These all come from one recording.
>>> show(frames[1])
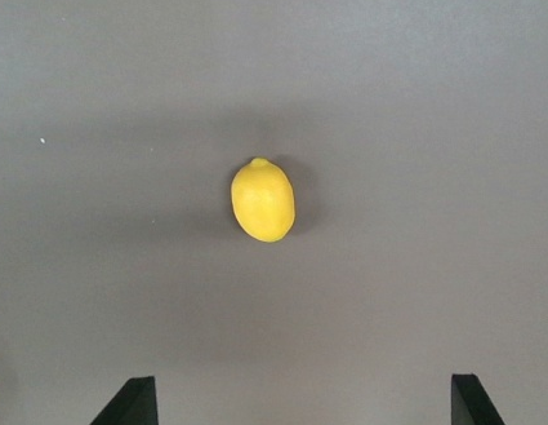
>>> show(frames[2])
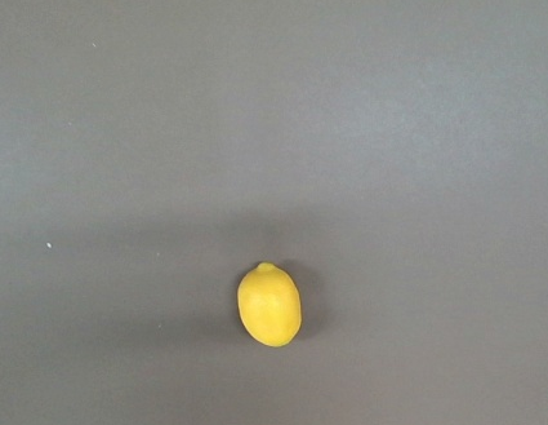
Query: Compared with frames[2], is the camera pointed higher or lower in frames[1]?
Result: Lower
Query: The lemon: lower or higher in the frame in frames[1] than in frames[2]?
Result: Higher
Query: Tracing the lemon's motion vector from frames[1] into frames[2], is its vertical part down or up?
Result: Down
